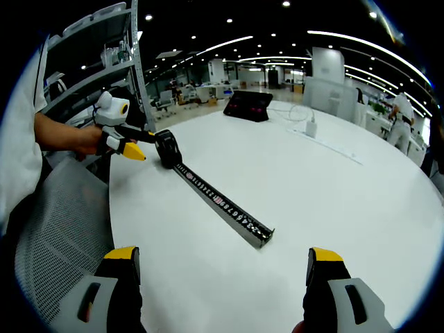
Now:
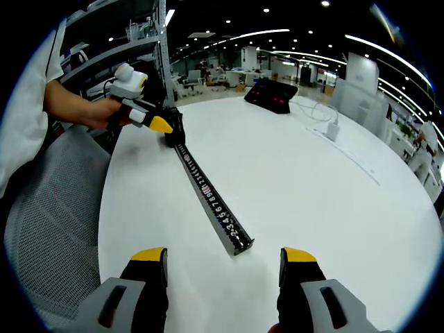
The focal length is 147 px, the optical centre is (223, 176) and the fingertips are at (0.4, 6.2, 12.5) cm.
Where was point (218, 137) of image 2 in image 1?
[211, 153]
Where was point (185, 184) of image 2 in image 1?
[195, 199]
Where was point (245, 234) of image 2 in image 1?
[265, 228]
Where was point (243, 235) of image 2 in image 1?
[263, 229]
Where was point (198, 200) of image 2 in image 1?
[213, 211]
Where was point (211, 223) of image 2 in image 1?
[231, 227]
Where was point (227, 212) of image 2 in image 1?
[243, 214]
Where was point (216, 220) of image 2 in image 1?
[236, 224]
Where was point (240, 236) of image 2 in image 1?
[261, 231]
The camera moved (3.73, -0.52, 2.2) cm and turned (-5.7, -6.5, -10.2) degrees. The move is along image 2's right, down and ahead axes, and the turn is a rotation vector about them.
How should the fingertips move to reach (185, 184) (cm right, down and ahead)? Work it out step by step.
In image 1: (195, 199)
Lens distortion: small
With the camera's turn undone = (195, 199) rotated by (5.7, 6.5, 10.2) degrees = (210, 180)
Shift in x = 210 - 185 = 25 px
Pixels from centre = 210 - 223 = -13 px
Depth = (focal length × move right - pixels from centre × move ahead) / shift = (147 × 3.73 - (-13) × 2.2) / 25 = (548.31 - (-28.6)) / 25 = 576.91 / 25 = 23.1 cm
Right of the camera ≈ -6.2 cm
Down from the camera ≈ 1.3 cm
Offset = (right, down, depth) - fingertips = (-6.2, 1.3, 23.1) - (0.4, 6.2, 12.5) = (-6.6, -4.9, 10.6) cm
If I closed now, would that point be between the fingertips? no
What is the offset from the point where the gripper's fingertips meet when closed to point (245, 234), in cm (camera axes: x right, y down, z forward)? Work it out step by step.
In image 1: (265, 228)
Lens distortion: small
With the camera's turn undone = (265, 228) rotated by (5.7, 6.5, 10.2) degrees = (273, 222)
Shift in x = 273 - 245 = 28 px
Pixels from centre = 273 - 223 = 50 px
Depth = (focal length × move right - pixels from centre × move ahead) / shift = (147 × 3.73 - 50 × 2.2) / 28 = (548.31 - 110) / 28 = 438.31 / 28 = 15.7 cm
Right of the camera ≈ 2.5 cm
Down from the camera ≈ 6.6 cm
Offset = (right, down, depth) - fingertips = (2.5, 6.6, 15.7) - (0.4, 6.2, 12.5) = (2.1, 0.4, 3.2) cm
If I closed now, would that point be between the fingertips? no
